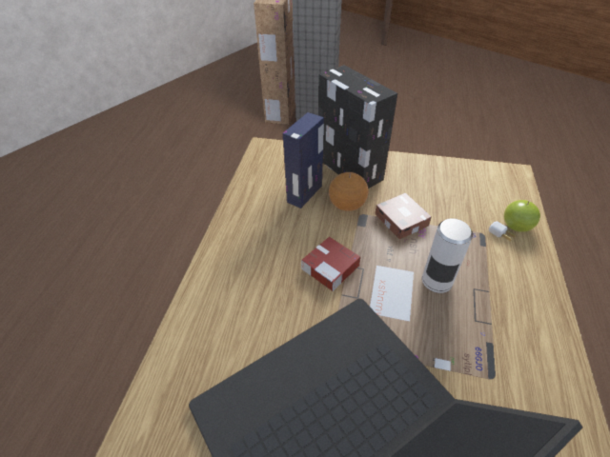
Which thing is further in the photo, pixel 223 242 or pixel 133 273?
pixel 133 273

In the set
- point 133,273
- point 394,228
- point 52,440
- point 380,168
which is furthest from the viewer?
point 133,273

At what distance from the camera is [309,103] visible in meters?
2.336

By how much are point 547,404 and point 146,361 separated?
0.587 meters

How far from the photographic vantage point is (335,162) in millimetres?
921

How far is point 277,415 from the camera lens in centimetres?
56.1

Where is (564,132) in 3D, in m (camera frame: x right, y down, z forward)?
(1.567, -0.578, 2.492)

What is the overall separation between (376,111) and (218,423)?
576mm

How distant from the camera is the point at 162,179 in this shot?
7.343 feet

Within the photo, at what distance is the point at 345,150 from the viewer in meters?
0.871

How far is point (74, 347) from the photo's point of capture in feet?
5.100

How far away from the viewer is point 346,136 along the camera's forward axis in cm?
84.6

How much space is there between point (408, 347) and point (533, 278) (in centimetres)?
27.5

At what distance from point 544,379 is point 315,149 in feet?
1.773

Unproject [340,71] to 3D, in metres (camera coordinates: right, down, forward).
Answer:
(0.072, -0.316, 0.832)

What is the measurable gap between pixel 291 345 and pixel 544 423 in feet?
1.119

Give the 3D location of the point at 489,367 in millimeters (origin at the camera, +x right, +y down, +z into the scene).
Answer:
(276, 207, 618)

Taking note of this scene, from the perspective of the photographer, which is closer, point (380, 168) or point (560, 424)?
point (560, 424)

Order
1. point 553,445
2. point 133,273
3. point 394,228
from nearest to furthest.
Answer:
1. point 553,445
2. point 394,228
3. point 133,273

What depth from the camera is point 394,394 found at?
578mm

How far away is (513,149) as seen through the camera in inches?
93.93

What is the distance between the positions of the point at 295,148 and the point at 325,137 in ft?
0.571

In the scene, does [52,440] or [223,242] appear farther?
[52,440]
